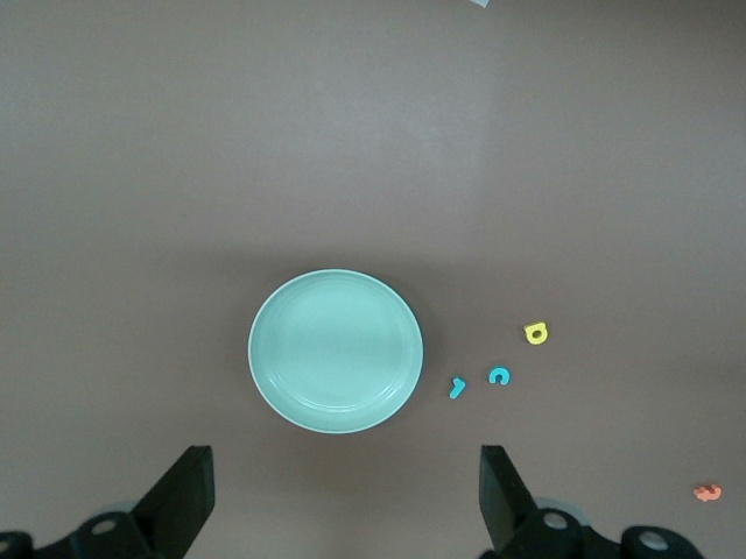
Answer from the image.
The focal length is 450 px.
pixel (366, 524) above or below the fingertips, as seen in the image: Below.
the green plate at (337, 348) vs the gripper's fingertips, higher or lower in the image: Higher.
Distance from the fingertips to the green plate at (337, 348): 37.3cm.
